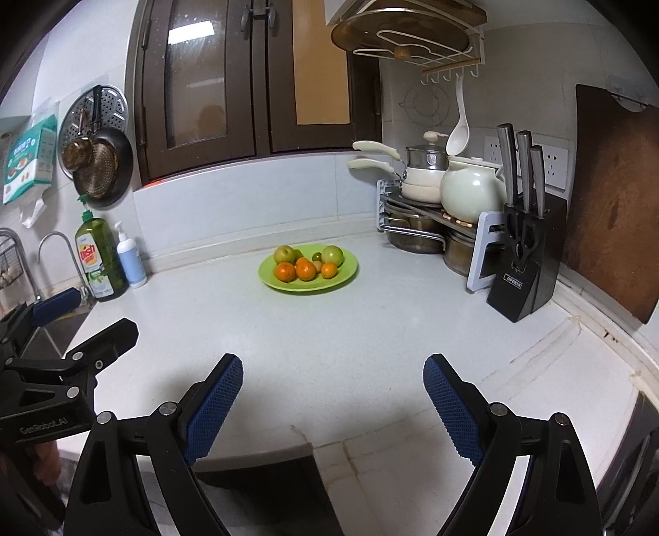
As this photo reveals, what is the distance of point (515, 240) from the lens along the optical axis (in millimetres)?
342

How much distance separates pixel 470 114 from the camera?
1.671 ft

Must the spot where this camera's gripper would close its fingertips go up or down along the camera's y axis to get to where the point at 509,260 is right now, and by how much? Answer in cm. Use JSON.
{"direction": "up", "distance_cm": 7.7}

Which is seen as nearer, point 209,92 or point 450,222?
point 450,222

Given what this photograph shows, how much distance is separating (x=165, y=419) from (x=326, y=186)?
0.716 metres

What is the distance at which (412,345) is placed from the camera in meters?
0.362

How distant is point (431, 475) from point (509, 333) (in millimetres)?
288

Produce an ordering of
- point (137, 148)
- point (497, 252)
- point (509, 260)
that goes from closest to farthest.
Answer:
point (509, 260)
point (497, 252)
point (137, 148)

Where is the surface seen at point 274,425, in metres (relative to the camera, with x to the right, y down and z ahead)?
(-0.068, 0.165, 0.255)

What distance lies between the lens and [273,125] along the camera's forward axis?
62.0cm

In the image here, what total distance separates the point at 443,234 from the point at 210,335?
0.575 meters

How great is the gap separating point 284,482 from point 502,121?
2.688 feet

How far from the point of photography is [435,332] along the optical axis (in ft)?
1.258

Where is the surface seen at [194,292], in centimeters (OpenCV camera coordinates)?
(-31.7, 2.3, 51.8)

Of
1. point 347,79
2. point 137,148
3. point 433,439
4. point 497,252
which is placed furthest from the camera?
point 347,79

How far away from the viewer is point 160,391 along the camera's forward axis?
0.927 feet

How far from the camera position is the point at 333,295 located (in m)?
0.492

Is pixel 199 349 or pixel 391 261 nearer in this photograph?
pixel 199 349

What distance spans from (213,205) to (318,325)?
1.516 ft

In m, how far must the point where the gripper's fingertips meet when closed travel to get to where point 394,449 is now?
0.181

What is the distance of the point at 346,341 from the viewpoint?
37.9 cm

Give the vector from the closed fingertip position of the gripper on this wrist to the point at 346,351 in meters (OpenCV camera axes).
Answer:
(0.018, 0.063, 0.231)

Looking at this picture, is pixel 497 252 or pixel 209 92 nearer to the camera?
pixel 497 252

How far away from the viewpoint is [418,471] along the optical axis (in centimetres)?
19.6

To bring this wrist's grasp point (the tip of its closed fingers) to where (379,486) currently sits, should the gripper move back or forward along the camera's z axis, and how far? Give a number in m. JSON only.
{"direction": "forward", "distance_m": 0.058}

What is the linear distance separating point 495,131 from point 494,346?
535mm

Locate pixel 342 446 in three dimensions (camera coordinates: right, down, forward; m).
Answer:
(0.009, 0.175, 0.231)
